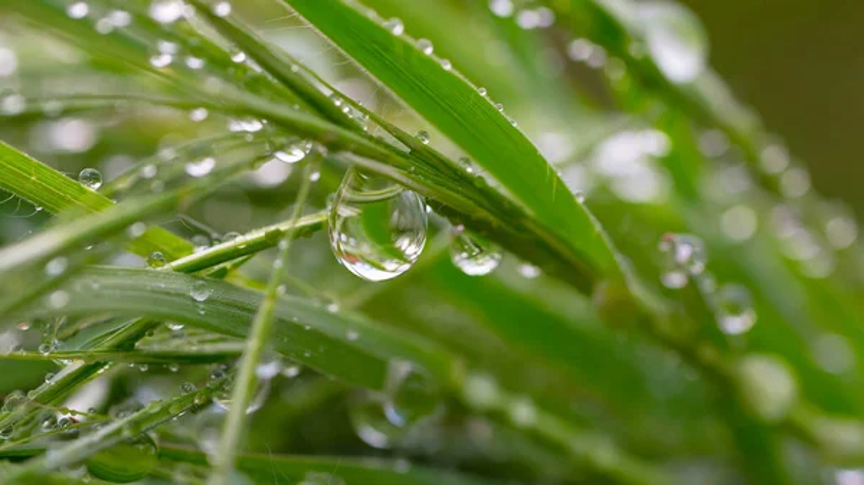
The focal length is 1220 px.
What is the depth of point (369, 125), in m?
0.051
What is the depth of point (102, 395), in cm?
6.2
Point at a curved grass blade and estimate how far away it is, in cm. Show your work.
Location: (235, 314)
Edge pixels: (71, 282), (454, 366)
Span in pixels = sqrt((454 - 71)**2 + (366 - 282)**2) = 392 px
True span ~ 1.8 cm
Distance from the camera = focal length * true span / span in pixels = 1220 * 1.8 / 392 = 5.6 cm
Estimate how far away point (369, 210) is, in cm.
5.3
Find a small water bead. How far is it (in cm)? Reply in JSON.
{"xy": [376, 226], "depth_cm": 5.3}
